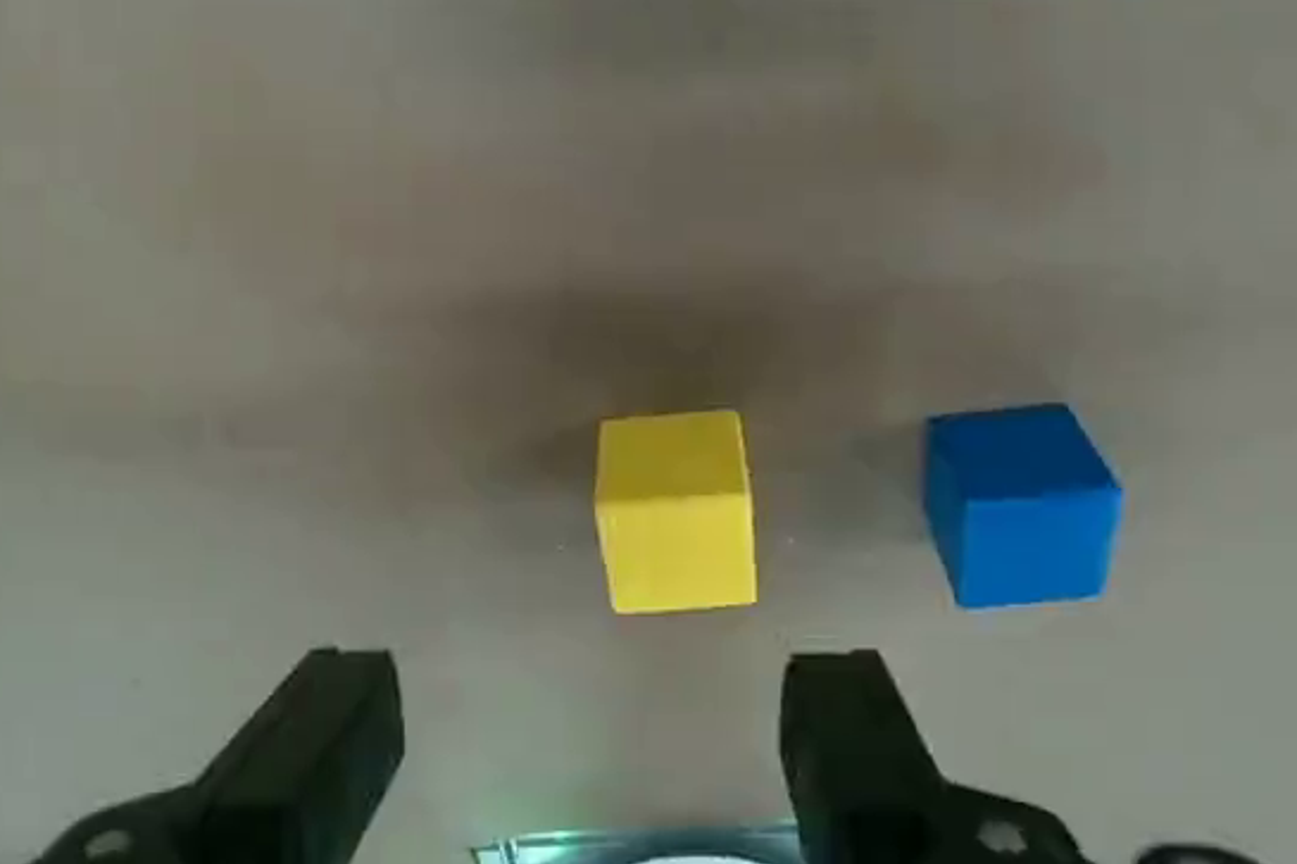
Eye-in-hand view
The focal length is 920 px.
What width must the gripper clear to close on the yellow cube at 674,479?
49 millimetres
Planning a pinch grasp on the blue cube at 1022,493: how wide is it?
66 millimetres
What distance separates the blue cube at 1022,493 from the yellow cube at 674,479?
110 millimetres
